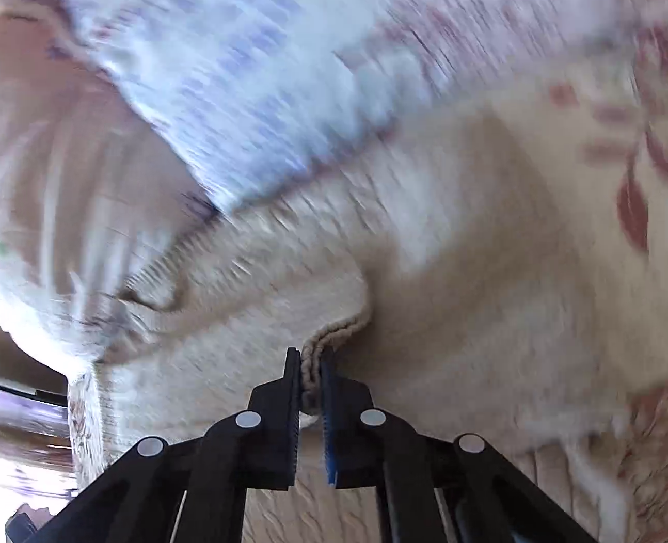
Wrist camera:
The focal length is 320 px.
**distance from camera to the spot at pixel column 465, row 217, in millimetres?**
Looks like 136 millimetres.

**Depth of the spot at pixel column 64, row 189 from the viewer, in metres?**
That's 0.189 metres.

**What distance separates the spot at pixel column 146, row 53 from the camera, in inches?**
Roughly 5.4 inches from the viewpoint.

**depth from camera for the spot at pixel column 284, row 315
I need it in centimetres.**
18.1 centimetres, roughly.

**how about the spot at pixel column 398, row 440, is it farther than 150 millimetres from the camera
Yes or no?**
No.

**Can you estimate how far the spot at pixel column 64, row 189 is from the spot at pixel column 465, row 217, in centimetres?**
roughly 28.6 centimetres

